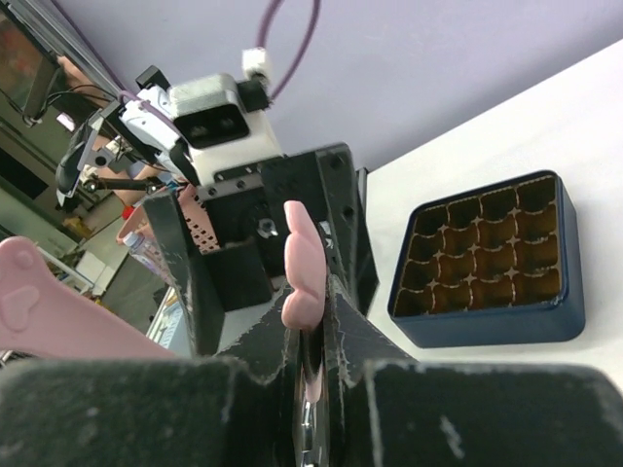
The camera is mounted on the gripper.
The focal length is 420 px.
Prompt: How far away does the surface at 433,211 sit from the point where this was shot? Roughly is fine.
Response: 54 centimeters

Prompt: the surface at 396,225 further than 39 centimeters from cam
Response: yes

Prompt: How far are the surface at 396,225 and the surface at 562,146 from each other? Roughly is fine.
Response: 25 centimeters

